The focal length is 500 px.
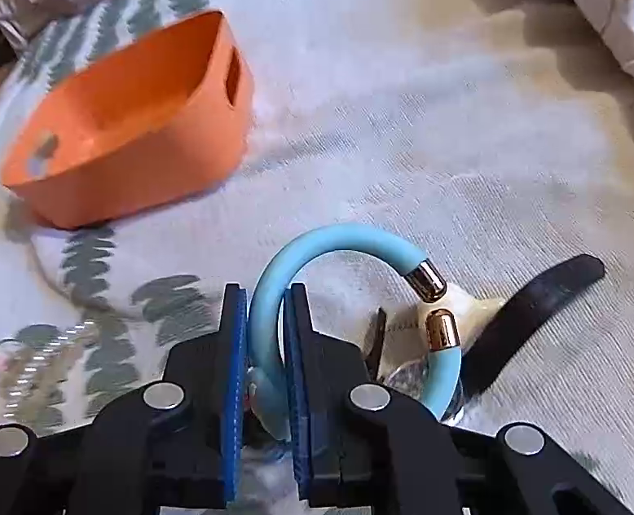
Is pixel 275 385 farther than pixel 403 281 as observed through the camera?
No

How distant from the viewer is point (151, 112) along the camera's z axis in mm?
416

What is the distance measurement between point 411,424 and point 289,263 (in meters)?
0.06

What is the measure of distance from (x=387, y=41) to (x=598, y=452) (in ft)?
1.05

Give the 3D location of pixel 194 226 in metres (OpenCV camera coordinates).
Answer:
(-0.078, -0.019, 0.315)

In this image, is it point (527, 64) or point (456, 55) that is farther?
point (456, 55)

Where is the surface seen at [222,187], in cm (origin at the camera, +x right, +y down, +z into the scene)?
(-6.3, -4.6, 32.9)

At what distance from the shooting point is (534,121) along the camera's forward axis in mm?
267

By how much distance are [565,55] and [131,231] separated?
0.32 meters

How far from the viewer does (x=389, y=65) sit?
0.34 meters

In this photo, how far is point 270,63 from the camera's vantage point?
39.2 cm

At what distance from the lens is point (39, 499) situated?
6.4 centimetres

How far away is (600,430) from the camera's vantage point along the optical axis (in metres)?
0.17

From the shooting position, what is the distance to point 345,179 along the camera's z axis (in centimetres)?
29.2

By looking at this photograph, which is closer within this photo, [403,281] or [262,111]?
[403,281]

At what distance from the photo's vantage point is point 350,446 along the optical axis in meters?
0.08

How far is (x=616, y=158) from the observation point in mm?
237

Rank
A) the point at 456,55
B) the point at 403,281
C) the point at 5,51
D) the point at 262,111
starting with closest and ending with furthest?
1. the point at 403,281
2. the point at 456,55
3. the point at 262,111
4. the point at 5,51

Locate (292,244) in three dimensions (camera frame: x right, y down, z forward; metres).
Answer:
(-0.006, -0.003, 0.126)

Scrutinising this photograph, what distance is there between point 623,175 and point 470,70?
0.13 metres

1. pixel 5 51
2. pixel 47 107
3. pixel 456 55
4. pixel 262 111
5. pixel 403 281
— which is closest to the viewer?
pixel 403 281

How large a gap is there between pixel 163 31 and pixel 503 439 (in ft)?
1.27

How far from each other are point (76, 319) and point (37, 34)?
2.306 feet
